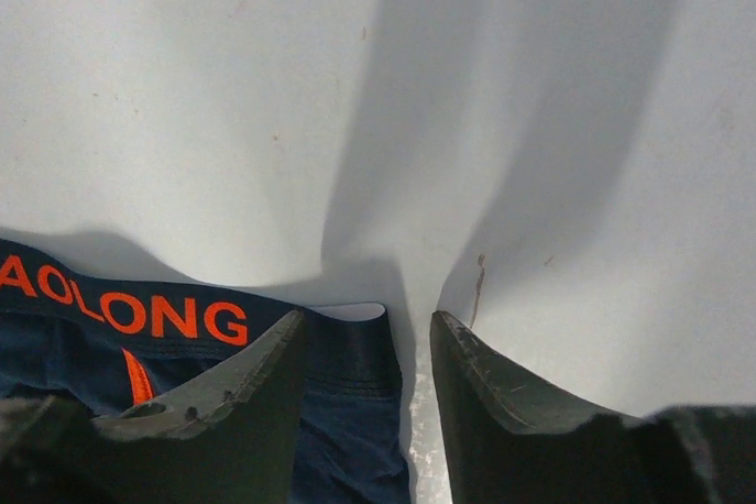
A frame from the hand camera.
1. Figure out whether the navy cloth seen at column 44, row 324 lies left or right of the hand.
left
2. Would the hand remain short of the navy cloth seen at column 44, row 324 following a 5 cm forward move along its axis? Yes or no?
no
